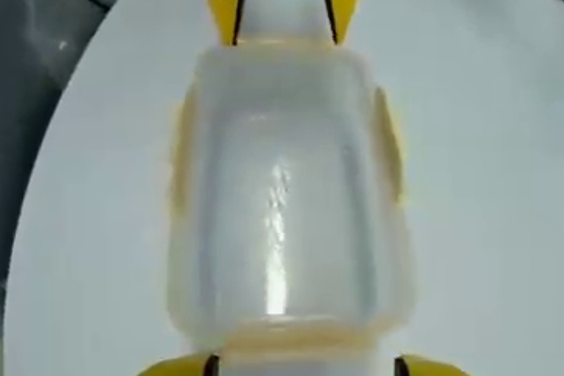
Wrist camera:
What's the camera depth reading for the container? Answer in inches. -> approximately 8.7 in
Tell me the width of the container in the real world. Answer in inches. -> approximately 6.5 in
